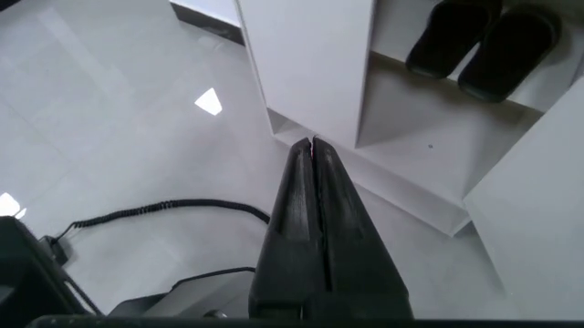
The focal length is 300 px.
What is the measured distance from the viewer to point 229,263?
68.8 centimetres

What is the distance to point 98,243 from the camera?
2.500 feet

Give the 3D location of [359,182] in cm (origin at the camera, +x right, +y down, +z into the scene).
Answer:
(17.2, 4.8, 73.5)

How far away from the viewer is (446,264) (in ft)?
2.02

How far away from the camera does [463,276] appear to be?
59.8 cm

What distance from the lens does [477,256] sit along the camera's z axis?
614 mm

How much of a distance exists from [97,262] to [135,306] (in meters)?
0.34

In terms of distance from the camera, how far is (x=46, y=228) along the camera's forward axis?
799 mm

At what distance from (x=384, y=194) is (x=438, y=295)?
0.759 ft

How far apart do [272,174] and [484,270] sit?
513 millimetres

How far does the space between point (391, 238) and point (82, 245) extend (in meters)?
0.76

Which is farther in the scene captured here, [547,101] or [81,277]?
[81,277]

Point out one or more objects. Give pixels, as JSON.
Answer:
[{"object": "black cable", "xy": [136, 211]}]

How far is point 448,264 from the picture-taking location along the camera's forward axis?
0.61 metres

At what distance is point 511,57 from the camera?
15.20 inches

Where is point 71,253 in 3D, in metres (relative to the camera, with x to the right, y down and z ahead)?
(-0.554, 0.230, 0.756)
